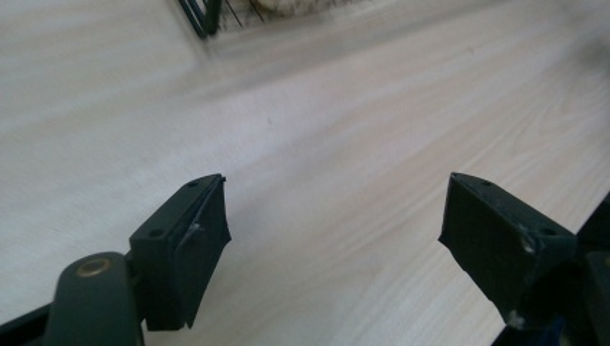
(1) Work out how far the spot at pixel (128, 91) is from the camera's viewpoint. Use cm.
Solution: 13.6cm.
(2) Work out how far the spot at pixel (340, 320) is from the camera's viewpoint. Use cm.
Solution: 14.3cm.
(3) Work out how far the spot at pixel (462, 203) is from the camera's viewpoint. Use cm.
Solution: 8.7cm.
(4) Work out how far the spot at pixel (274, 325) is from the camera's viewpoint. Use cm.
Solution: 13.2cm.
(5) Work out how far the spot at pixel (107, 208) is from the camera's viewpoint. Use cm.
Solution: 12.1cm.
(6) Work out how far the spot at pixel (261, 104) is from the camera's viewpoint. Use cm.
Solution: 15.8cm.
